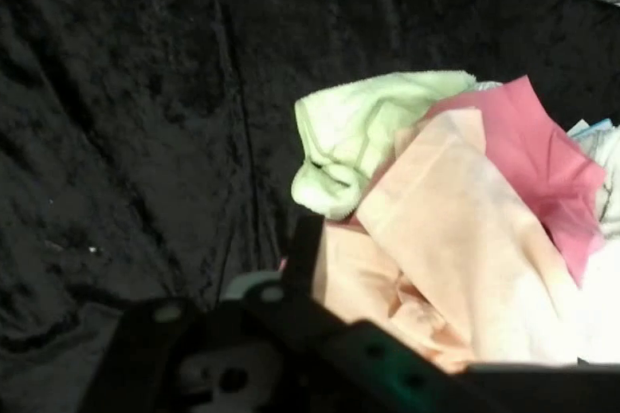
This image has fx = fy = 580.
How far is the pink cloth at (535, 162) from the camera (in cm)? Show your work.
True size: about 13.9 cm
Endpoints: (470, 91), (601, 234)
Apparent size = sqrt((601 - 470)^2 + (234 - 91)^2) = 194 px
Distance = focal length * true size / apparent size = 580 * 13.9 / 194 = 41.6 cm
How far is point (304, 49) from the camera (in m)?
0.466
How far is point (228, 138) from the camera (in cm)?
47.2
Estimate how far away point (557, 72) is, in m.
0.485
